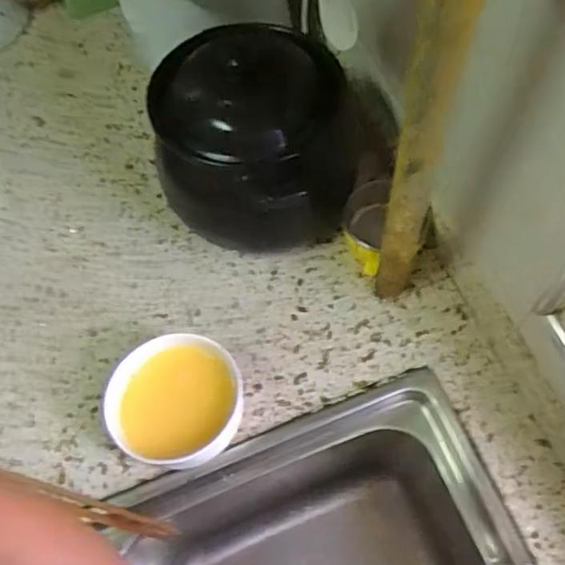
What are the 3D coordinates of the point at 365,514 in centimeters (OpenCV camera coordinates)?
(10.7, 29.6, 74.3)

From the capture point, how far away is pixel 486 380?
23.42 inches

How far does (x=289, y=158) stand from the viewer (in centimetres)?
54.3

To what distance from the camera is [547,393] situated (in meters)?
0.539

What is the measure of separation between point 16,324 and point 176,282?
17.7 centimetres

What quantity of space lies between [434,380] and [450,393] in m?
0.021

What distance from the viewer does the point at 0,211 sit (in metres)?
0.739

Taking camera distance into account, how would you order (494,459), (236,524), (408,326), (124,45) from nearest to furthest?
(494,459), (408,326), (236,524), (124,45)

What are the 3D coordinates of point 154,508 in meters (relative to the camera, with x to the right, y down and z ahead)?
(-0.121, 0.215, 0.570)

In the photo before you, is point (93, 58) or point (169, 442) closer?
point (169, 442)

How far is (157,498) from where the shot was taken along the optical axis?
1.878ft

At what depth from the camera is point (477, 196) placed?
577mm

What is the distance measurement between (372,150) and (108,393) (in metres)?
0.360

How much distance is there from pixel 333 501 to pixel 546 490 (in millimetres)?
270

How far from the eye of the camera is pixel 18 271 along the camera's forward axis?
2.284 feet

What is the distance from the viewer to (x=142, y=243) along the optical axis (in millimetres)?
705

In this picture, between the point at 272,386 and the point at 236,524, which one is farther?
the point at 236,524

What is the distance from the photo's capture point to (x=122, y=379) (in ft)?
1.882

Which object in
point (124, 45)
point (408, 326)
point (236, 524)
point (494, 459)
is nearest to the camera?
point (494, 459)

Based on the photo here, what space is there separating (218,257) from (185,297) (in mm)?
60

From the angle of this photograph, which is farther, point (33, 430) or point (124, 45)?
point (124, 45)

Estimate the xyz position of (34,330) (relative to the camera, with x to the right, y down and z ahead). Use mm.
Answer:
(-269, 53, 662)

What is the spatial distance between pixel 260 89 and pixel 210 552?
0.528 metres
